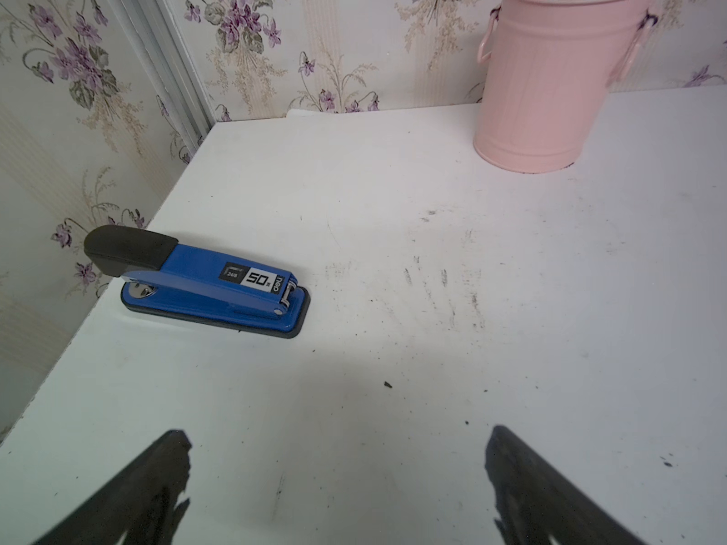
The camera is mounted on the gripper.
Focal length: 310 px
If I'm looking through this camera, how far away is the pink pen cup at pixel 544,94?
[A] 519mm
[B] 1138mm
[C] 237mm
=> C
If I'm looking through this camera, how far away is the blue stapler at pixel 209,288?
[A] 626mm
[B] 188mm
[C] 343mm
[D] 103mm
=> B
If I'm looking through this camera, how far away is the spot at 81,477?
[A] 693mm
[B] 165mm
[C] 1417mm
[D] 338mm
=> B
